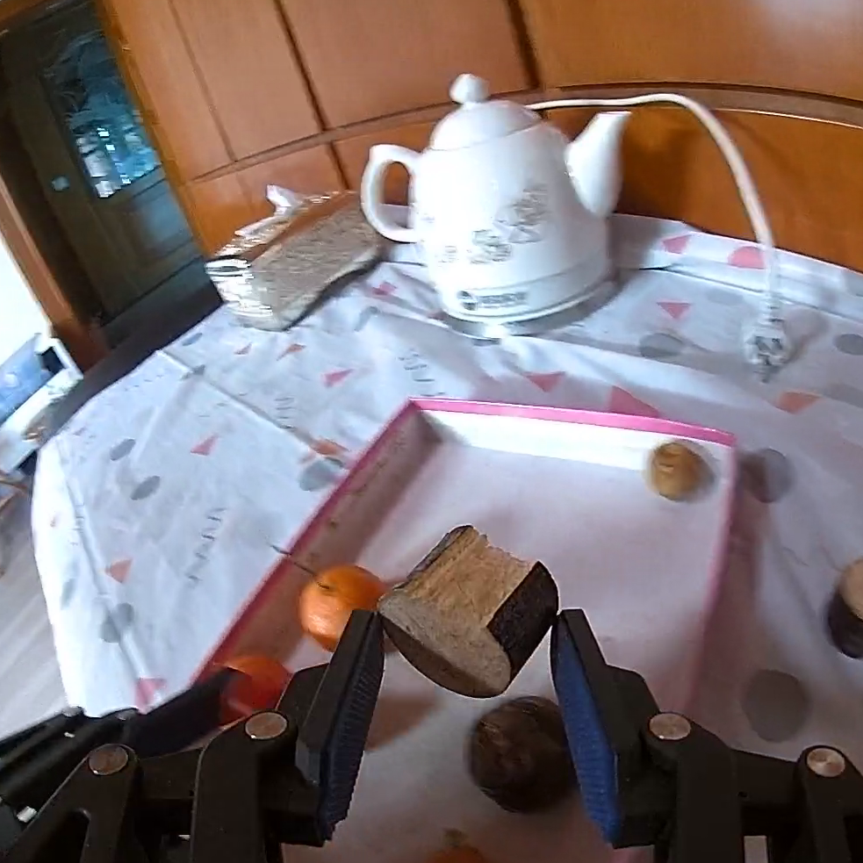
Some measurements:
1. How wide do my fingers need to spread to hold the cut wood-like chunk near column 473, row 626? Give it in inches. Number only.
1.3
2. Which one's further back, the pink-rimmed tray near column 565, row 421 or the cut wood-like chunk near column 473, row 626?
pink-rimmed tray
